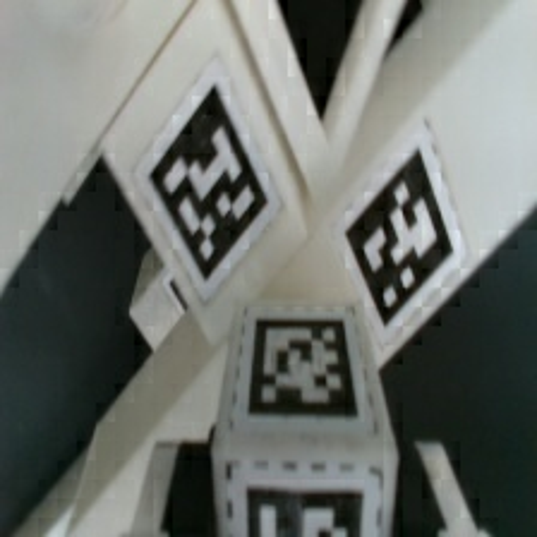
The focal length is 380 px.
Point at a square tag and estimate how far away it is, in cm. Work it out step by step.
Location: (204, 180)
Opposite edges: (152, 205), (261, 159)
Span in pixels = sqrt((261 - 152)^2 + (205 - 159)^2) = 118 px
Actual span: about 2.6 cm
Depth = focal length * actual span / span in pixels = 380 * 2.6 / 118 = 8.4 cm
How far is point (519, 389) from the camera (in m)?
0.229
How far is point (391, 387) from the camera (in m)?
0.230
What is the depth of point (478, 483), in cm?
25.1
